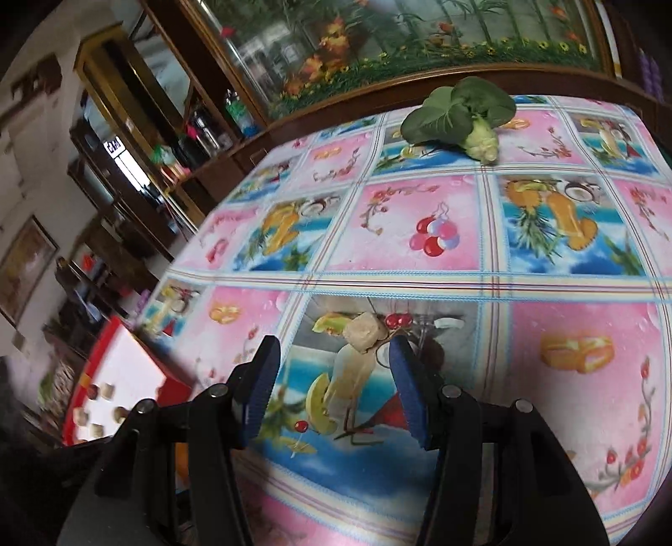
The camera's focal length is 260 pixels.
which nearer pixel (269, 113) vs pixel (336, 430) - pixel (336, 430)
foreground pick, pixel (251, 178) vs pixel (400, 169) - pixel (400, 169)
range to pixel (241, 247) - 32.1 centimetres
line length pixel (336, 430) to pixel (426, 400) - 7.9 centimetres
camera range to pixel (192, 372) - 21.1 centimetres
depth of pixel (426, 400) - 7.2 centimetres
